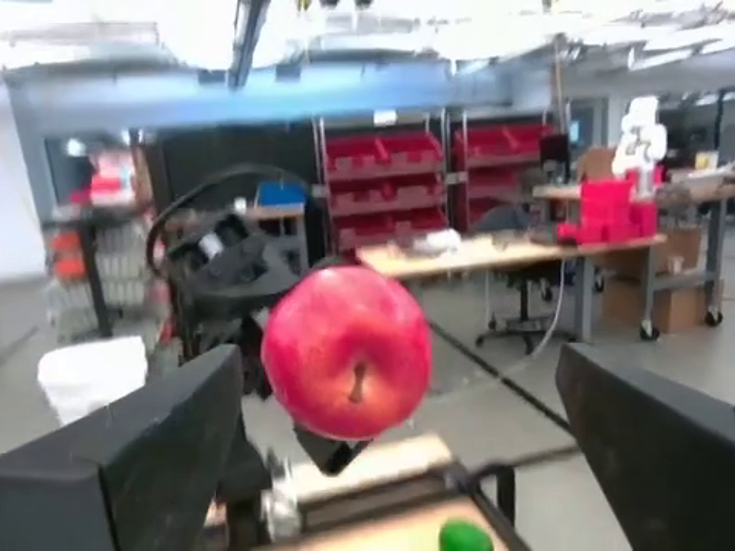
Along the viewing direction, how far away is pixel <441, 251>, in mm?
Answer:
2973
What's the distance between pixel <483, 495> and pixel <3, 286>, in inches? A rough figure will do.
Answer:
237
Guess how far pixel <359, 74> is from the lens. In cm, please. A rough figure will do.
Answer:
502
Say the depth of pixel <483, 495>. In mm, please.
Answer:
797
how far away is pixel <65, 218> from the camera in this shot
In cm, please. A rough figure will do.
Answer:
232
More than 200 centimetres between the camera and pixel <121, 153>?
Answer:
yes
